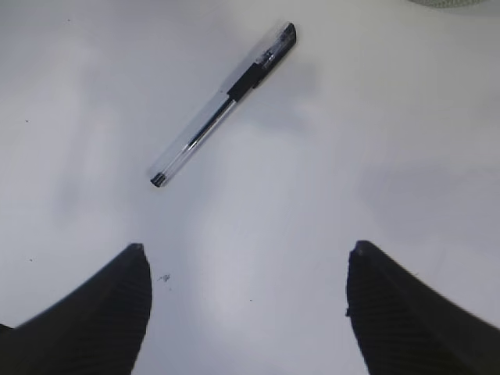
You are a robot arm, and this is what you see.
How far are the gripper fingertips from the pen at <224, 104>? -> 17.0 centimeters
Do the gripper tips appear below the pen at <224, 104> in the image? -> yes
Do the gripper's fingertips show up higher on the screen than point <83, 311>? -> yes
